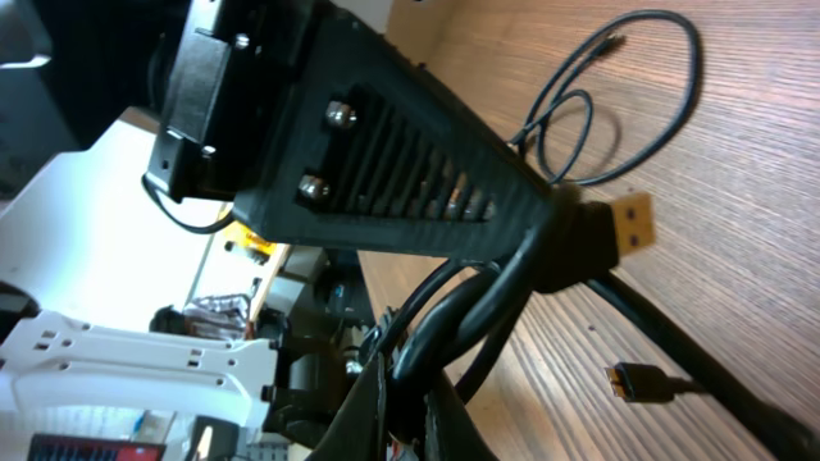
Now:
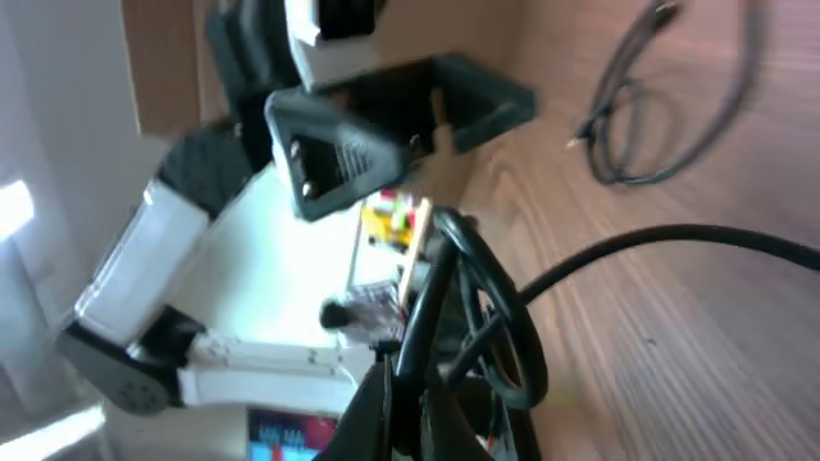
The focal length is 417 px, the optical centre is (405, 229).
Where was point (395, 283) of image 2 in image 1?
[247, 297]
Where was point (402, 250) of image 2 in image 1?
[262, 261]
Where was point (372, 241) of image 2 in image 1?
[228, 246]
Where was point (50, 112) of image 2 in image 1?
out of view
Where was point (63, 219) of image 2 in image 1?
out of view
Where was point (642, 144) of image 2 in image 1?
[581, 151]
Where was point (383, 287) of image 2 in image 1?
[234, 299]
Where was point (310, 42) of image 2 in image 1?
out of view
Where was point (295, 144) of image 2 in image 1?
moved
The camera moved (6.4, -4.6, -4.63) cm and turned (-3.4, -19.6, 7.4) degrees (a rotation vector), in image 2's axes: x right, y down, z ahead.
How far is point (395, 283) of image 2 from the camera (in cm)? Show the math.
Same point in image 1: (247, 297)
Lens distortion: small
Without the rotation = (247, 297) rotated by (3.4, 19.6, -7.4) degrees = (405, 278)
Shift in x = 405 - 395 = 10 px
Pixels from centre = 405 - 405 = 0 px
Depth = (focal length * move right - pixels from centre * move ahead) / shift = (417 * 6.4 - 0 * (-4.63)) / 10 = (2668.8 - 0) / 10 = 2668.8 / 10 = 266.9 cm
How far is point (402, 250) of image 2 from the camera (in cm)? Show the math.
Same point in image 1: (262, 261)
Lens distortion: small
Without the rotation = (262, 261) rotated by (3.4, 19.6, -7.4) degrees = (413, 243)
Shift in x = 413 - 402 = 11 px
Pixels from centre = 413 - 405 = 8 px
Depth = (focal length * move right - pixels from centre * move ahead) / shift = (417 * 6.4 - 8 * (-4.63)) / 11 = (2668.8 - (-37.04)) / 11 = 2705.84 / 11 = 246.0 cm
